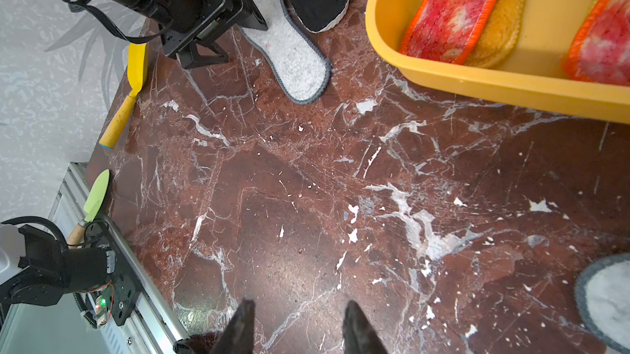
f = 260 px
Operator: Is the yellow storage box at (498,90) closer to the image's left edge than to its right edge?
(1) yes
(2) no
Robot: 2
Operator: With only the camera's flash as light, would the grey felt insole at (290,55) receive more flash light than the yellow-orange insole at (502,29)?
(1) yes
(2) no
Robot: 2
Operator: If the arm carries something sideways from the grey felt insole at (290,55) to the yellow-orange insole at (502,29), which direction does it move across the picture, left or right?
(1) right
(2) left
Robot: 1
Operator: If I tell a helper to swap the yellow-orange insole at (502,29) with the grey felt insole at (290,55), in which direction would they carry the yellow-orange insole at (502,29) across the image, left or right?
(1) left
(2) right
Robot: 1
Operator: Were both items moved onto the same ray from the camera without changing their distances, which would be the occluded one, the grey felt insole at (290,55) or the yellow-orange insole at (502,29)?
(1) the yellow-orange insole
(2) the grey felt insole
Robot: 2
